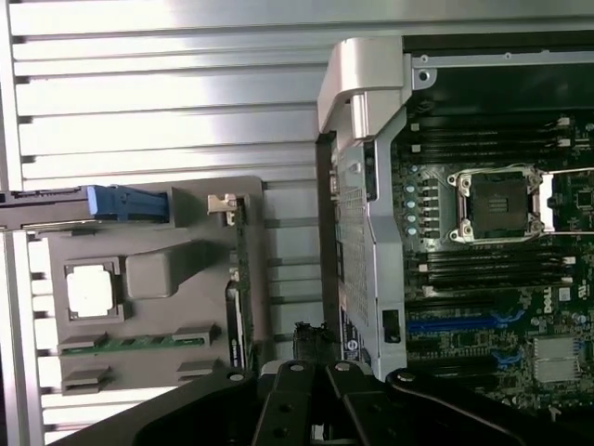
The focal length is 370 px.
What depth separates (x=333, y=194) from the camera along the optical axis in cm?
35.3

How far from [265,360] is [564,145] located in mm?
361

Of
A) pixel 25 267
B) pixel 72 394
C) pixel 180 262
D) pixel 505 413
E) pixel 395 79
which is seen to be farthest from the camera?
pixel 25 267

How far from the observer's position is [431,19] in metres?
0.373

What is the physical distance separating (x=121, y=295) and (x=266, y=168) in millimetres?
196

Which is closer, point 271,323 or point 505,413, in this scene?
point 505,413

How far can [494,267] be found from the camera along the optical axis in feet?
1.198

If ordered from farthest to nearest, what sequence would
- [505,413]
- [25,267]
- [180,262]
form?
[25,267] > [180,262] > [505,413]

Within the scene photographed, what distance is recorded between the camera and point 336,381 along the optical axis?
0.335 ft

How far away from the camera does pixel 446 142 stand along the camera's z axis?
35.9 centimetres

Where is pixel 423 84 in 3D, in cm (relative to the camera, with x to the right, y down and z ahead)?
(7.5, -8.4, 21.3)

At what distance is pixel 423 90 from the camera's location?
217mm

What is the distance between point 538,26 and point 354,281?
33.6 cm

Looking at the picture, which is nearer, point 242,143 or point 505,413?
point 505,413

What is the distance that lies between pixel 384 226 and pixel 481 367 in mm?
247

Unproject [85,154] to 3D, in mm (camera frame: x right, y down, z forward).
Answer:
(-216, -74, 372)

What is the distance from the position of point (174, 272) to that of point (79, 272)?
169 millimetres

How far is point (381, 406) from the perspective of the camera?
0.277 feet

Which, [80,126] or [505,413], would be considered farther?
[80,126]

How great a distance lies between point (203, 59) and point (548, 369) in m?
0.471

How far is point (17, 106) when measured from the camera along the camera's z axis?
0.368 metres

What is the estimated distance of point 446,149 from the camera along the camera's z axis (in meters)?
0.360

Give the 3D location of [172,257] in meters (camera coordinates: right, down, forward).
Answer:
(-0.082, 0.020, 0.240)
